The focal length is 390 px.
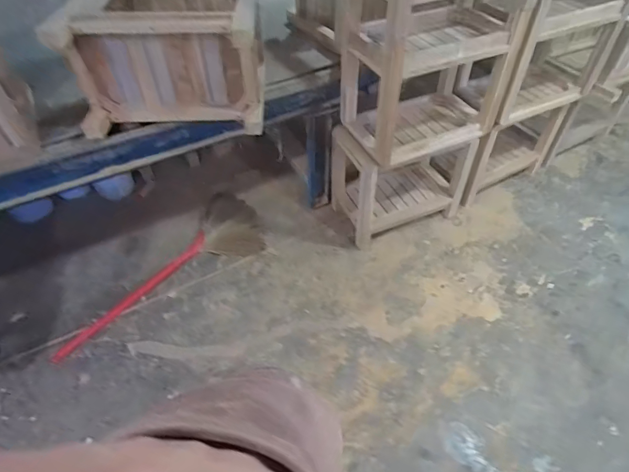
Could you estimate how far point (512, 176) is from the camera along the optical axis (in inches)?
78.39

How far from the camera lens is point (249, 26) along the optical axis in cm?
109.4

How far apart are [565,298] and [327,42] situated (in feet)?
4.54

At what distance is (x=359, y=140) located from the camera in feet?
4.81

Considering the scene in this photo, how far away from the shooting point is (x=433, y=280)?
160.4cm

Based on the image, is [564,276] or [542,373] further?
[564,276]

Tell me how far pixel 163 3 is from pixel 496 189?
1.64m

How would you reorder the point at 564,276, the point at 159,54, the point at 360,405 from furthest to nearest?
1. the point at 564,276
2. the point at 360,405
3. the point at 159,54

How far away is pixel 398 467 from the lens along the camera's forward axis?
1175 mm

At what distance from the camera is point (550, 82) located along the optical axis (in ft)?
5.66

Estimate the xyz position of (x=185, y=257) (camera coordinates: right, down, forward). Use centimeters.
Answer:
(-56.1, 9.3, 173.0)

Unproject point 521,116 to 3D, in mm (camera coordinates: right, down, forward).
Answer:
(837, -483, 1533)

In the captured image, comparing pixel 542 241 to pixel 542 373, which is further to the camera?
pixel 542 241

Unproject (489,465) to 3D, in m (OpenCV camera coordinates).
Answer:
(0.525, 0.686, 1.161)

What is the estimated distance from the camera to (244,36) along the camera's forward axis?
1050 millimetres

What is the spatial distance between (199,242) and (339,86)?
0.89 meters

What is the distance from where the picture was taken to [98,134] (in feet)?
4.03

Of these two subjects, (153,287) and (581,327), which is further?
(153,287)

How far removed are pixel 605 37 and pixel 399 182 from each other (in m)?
0.98

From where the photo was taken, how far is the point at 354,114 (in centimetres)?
146.4

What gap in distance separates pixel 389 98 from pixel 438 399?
0.98 m

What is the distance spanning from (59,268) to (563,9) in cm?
245.4

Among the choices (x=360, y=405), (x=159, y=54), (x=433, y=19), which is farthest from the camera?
(x=433, y=19)
